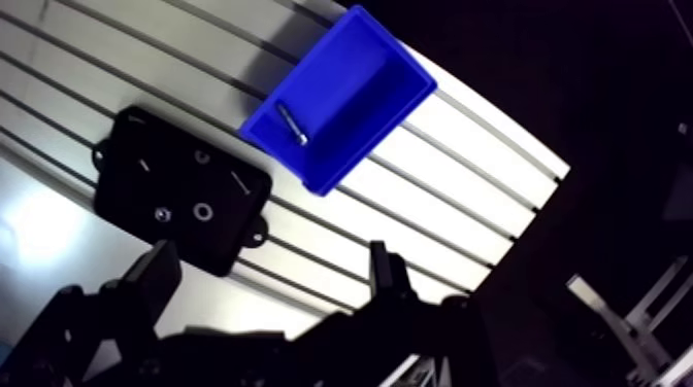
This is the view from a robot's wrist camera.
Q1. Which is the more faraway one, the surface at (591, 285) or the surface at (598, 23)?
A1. the surface at (591, 285)

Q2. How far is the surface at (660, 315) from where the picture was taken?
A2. approximately 193.7 centimetres

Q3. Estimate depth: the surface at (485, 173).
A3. approximately 45.5 centimetres

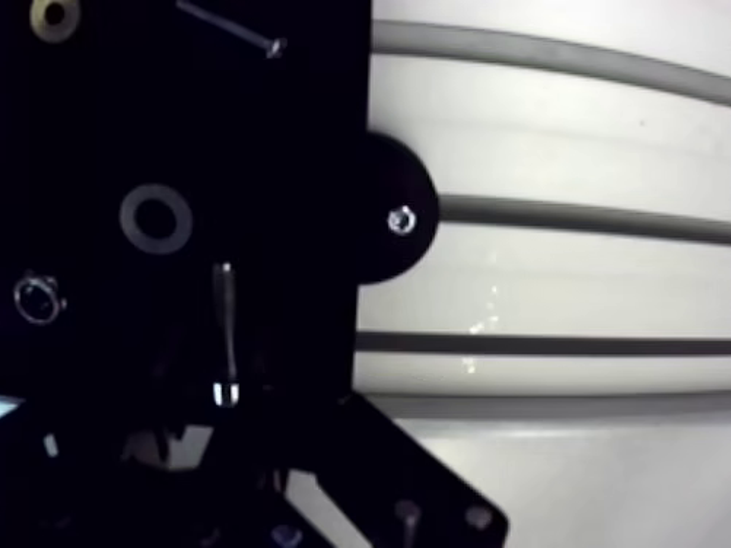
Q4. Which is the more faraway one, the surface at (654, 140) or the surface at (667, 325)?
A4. the surface at (667, 325)

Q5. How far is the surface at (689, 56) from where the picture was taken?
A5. approximately 14.2 centimetres

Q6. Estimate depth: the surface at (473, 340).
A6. approximately 19.3 centimetres

